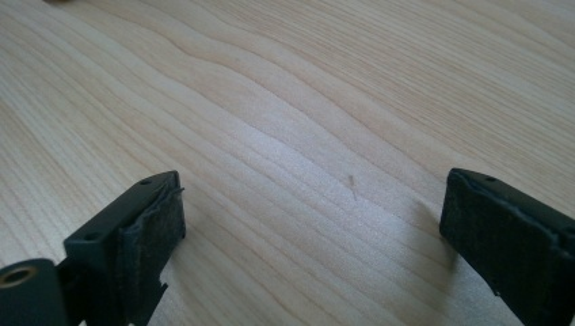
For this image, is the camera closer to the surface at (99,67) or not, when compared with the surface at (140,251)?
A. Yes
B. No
B.
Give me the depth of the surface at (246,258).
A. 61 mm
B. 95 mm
B.
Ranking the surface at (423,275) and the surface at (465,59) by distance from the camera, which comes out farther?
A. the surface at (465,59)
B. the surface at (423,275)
A.
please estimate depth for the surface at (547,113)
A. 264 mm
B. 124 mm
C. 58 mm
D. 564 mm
B.
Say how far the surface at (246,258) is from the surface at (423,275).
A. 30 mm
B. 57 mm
B.
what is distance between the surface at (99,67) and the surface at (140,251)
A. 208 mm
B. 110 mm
B.
